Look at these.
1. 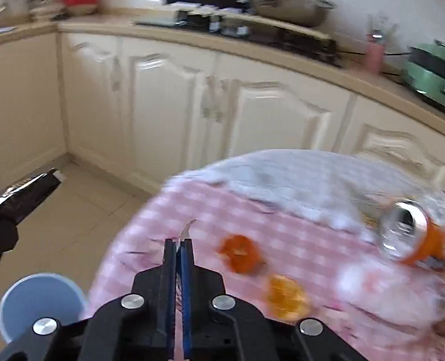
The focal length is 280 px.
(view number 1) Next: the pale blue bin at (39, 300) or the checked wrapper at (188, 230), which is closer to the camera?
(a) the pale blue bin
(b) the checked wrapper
b

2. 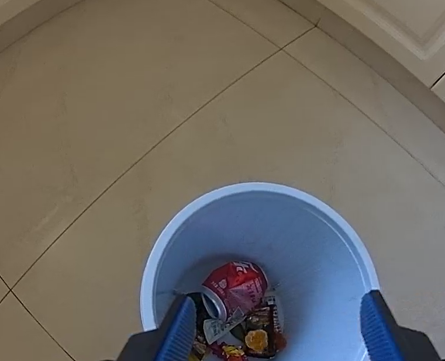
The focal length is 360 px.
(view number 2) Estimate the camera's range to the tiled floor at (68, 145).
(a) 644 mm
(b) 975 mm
a

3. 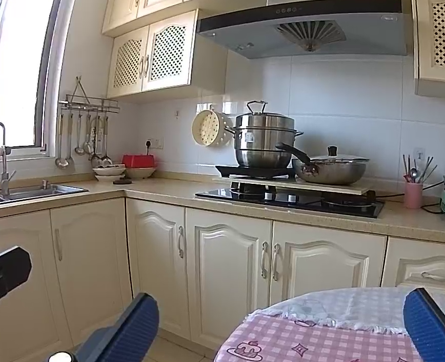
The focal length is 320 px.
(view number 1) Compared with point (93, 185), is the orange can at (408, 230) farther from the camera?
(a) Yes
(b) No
b

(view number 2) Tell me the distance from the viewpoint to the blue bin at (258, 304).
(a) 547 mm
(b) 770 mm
a

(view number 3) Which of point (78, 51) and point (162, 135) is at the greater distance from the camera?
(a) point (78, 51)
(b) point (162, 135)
b

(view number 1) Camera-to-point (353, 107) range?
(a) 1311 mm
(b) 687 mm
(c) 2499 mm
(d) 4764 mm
b

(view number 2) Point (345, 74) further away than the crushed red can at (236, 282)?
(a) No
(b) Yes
b

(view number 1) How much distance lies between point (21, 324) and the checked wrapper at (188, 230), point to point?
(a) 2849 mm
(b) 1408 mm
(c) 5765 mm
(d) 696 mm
d

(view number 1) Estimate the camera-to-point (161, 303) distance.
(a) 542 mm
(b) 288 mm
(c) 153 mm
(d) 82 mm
d

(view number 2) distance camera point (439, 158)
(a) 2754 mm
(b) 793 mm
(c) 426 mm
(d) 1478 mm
b

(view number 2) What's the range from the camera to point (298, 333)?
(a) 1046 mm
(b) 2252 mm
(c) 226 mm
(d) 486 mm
d

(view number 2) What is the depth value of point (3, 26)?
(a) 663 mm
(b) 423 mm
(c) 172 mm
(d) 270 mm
a

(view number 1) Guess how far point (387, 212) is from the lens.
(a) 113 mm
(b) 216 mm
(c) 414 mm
b

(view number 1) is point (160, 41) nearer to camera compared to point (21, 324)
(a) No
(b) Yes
a

